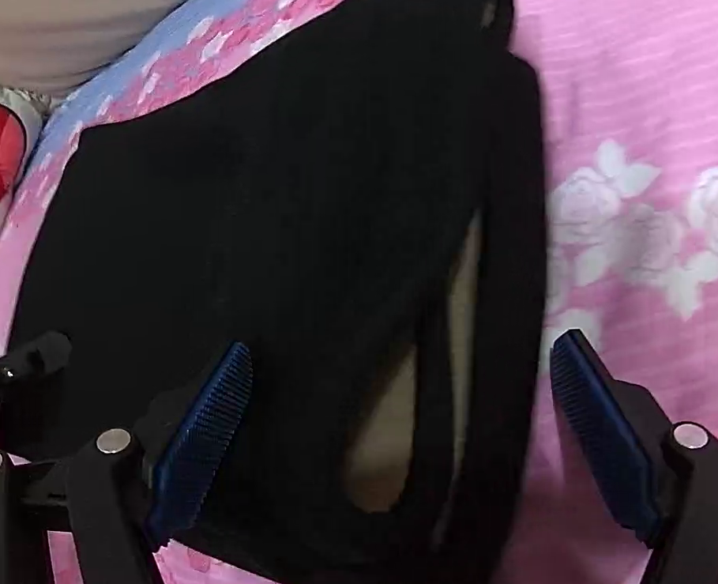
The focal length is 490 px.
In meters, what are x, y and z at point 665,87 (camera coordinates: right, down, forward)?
(0.093, -0.059, 0.116)

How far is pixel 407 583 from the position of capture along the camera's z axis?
0.11 metres

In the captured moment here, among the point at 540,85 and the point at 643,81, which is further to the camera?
the point at 540,85

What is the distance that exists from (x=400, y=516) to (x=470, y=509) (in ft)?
0.06

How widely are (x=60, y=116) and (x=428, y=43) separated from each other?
2.436ft

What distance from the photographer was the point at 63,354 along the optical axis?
0.676 feet

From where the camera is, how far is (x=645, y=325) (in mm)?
103

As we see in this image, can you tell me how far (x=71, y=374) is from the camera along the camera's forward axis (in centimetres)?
20.2

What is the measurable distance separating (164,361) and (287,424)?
0.07 metres

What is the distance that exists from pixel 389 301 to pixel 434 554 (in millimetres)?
68

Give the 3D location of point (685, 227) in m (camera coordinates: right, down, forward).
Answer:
(0.083, -0.014, 0.103)

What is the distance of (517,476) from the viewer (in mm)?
109

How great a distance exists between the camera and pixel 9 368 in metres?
0.19

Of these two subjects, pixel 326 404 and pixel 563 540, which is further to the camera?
pixel 326 404

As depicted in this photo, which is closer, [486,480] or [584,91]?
[486,480]

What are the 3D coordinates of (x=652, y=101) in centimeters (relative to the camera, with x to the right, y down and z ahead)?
(8.8, -5.4, 11.8)

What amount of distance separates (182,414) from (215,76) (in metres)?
0.29

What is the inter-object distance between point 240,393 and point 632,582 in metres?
0.10

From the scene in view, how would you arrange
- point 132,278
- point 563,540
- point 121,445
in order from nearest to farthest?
point 121,445 < point 563,540 < point 132,278

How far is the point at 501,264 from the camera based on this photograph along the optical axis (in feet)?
0.42

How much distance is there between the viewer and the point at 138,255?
0.670 feet

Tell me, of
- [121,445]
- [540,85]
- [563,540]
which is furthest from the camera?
[540,85]

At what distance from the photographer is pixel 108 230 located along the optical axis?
223 mm
